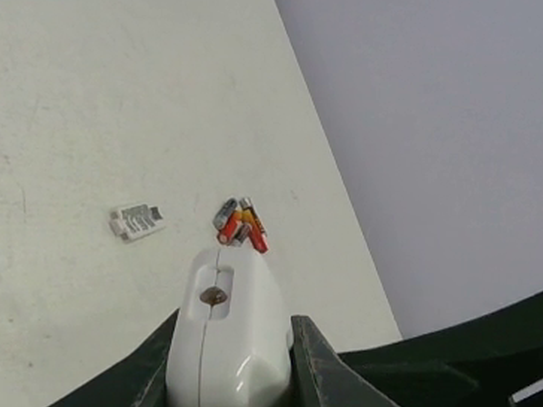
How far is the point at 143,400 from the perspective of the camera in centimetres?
8.6

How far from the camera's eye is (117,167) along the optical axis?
0.425m

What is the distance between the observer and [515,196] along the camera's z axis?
76.3 centimetres

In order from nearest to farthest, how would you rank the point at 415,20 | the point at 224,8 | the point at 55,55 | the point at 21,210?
the point at 21,210
the point at 55,55
the point at 224,8
the point at 415,20

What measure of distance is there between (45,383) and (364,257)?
0.553 meters

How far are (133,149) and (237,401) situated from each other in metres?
0.381

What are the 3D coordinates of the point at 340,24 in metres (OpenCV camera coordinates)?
(0.103, -0.264, 0.897)

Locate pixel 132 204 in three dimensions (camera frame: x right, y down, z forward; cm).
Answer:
(-10.1, 0.2, 42.3)

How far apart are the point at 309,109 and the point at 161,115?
37.5 centimetres

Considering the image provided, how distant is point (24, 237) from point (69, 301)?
0.044m

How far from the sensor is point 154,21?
563 mm

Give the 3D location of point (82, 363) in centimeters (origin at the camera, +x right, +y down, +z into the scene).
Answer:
(-10.7, 9.1, 32.5)

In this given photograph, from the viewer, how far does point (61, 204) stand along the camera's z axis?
364 millimetres

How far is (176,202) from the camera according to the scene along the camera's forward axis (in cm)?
47.0

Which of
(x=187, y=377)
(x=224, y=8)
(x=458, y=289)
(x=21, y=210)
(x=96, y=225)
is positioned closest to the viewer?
(x=187, y=377)

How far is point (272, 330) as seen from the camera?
0.107 m

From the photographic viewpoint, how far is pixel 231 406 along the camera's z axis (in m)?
0.090

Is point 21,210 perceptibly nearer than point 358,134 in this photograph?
Yes

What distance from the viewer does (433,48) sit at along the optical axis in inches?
32.54

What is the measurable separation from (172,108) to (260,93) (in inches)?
8.05

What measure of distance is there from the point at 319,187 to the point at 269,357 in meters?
0.664

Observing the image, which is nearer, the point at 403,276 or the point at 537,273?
the point at 537,273

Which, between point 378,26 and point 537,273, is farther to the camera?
point 378,26
